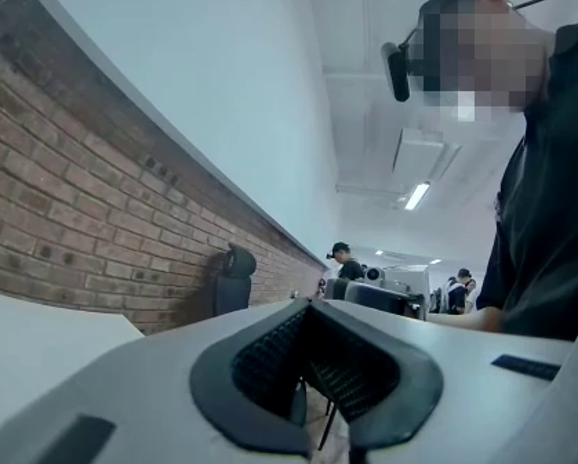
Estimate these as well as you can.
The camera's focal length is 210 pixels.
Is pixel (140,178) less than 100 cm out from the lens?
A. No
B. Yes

B

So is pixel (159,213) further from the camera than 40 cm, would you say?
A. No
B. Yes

B

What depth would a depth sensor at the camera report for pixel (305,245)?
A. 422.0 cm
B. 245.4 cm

B

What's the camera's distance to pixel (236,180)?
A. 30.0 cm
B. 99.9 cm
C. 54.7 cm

B

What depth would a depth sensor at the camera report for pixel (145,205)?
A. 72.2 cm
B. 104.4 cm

A

